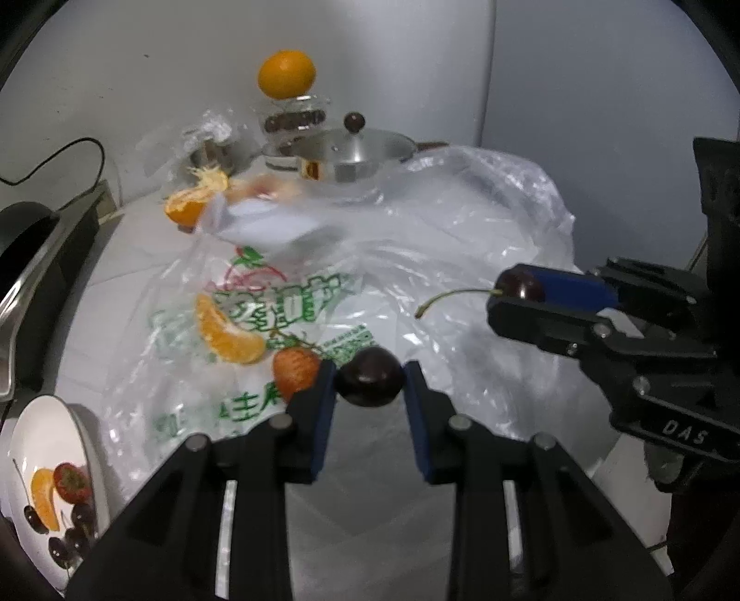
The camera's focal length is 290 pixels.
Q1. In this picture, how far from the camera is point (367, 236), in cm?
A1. 21.6

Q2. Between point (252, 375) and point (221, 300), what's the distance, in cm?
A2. 6.4

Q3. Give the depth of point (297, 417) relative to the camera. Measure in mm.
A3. 81

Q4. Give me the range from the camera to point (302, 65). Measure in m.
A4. 0.318

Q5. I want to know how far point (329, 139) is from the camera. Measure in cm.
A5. 33.8

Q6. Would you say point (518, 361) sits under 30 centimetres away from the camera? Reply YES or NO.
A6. YES.

